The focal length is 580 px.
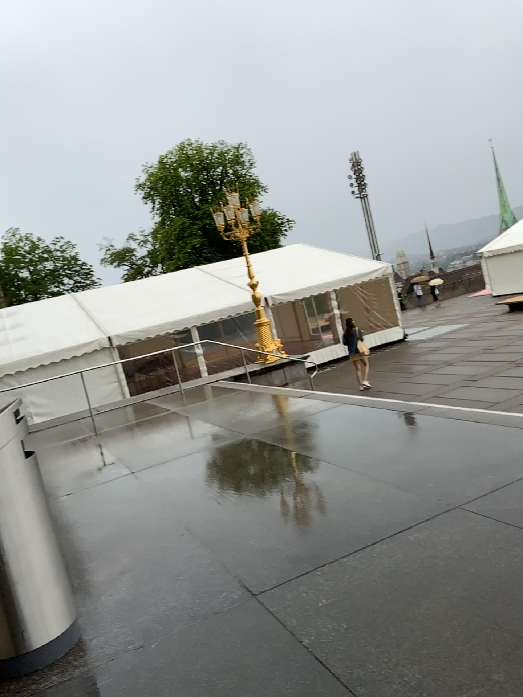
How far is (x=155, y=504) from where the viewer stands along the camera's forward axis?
15.5 ft

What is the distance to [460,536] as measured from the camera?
10.3 ft

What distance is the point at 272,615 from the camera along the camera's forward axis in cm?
279

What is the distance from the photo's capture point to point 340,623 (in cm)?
260

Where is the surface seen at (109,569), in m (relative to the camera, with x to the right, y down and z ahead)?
(-0.97, 1.41, 3.69)

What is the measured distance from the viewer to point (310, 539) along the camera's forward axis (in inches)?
139

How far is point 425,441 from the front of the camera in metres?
4.98

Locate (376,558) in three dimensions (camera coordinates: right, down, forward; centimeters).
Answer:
(61, 113, 312)

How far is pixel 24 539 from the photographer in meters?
2.76

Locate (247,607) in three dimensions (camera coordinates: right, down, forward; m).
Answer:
(-0.07, 1.31, 2.92)

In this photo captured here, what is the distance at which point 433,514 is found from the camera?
11.5 ft

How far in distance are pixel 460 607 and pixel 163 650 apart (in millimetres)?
1360

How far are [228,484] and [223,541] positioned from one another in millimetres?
1043

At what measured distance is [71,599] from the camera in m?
3.29
